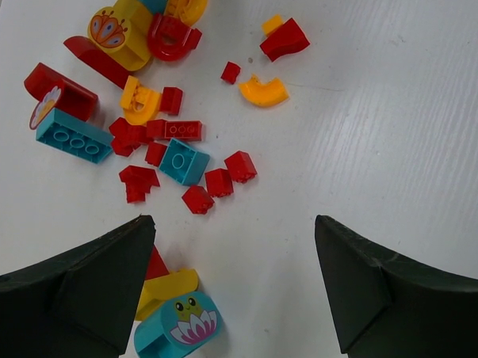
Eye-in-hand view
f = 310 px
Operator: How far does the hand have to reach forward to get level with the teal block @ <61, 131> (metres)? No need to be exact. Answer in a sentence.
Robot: In the pointing direction, the distance still to close between the jaws and the teal block @ <61, 131> is 0.14 metres.
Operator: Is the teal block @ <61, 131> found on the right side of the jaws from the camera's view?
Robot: No.
